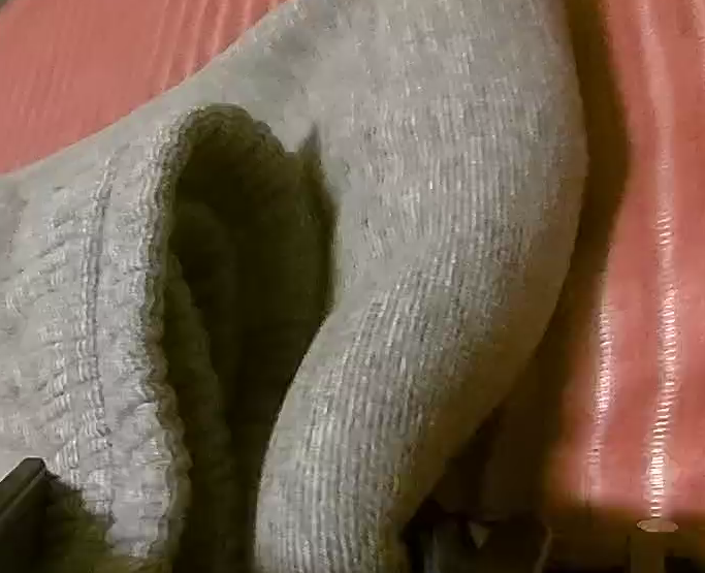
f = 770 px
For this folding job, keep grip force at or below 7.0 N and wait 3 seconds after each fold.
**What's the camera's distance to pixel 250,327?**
17.1 cm

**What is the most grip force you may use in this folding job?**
7.0 N

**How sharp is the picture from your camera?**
Somewhat soft and grainy

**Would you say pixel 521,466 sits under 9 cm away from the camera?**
No

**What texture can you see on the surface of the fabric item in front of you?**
Ribbed knit lines

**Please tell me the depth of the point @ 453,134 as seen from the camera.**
14.0 cm

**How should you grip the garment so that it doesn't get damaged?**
Pinch a fold gently, without snagging it

